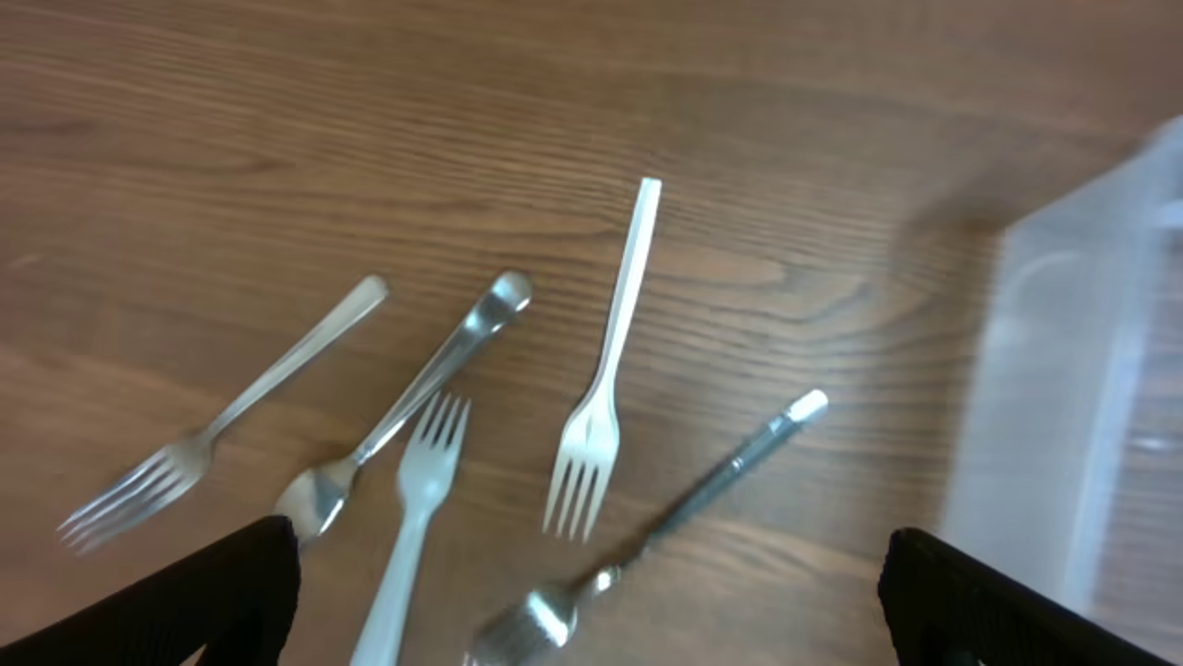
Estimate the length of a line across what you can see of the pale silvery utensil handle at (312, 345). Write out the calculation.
True span ≈ 11.6 cm
Edges: (212, 439), (381, 282)
Span in the image = sqrt((381 - 212)^2 + (439 - 282)^2) = 231 px
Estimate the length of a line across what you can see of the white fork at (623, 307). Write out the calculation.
True span ≈ 16.8 cm
Edges: (569, 524), (655, 180)
Span in the image = sqrt((655 - 569)^2 + (524 - 180)^2) = 355 px
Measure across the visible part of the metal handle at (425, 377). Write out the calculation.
True span ≈ 11.5 cm
Edges: (359, 444), (528, 275)
Span in the image = sqrt((528 - 359)^2 + (444 - 275)^2) = 239 px
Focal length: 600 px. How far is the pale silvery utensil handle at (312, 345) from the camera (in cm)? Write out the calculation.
Distance = focal length * true span / span in the image = 600 * 11.6 / 231 = 30.1 cm
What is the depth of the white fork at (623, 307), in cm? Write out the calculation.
Distance = focal length * true span / span in the image = 600 * 16.8 / 355 = 28.4 cm
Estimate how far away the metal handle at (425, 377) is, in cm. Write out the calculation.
Distance = focal length * true span / span in the image = 600 * 11.5 / 239 = 28.9 cm
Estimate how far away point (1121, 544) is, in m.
0.262
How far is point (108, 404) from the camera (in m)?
0.302
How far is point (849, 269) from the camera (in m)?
0.279
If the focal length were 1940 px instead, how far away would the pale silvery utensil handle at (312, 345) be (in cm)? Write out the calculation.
Distance = focal length * true span / span in the image = 1940 * 11.6 / 231 = 97.4 cm
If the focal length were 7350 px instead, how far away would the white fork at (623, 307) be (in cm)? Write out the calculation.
Distance = focal length * true span / span in the image = 7350 * 16.8 / 355 = 347.8 cm
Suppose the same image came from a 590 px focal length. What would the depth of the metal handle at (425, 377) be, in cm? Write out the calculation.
Distance = focal length * true span / span in the image = 590 * 11.5 / 239 = 28.4 cm
